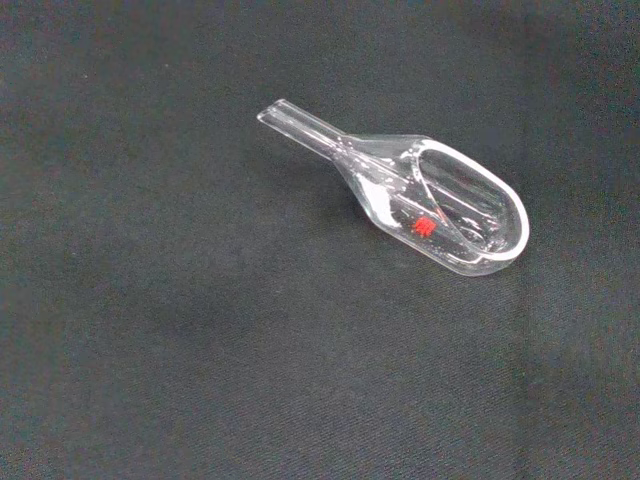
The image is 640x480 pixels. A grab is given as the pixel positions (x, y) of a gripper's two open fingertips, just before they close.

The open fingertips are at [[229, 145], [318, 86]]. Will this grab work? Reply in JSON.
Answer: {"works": false, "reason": "off_balance"}

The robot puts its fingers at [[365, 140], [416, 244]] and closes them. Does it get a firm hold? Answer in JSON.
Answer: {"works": false, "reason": "slips"}

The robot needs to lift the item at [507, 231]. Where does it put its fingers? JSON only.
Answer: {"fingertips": [[465, 312], [518, 178]]}

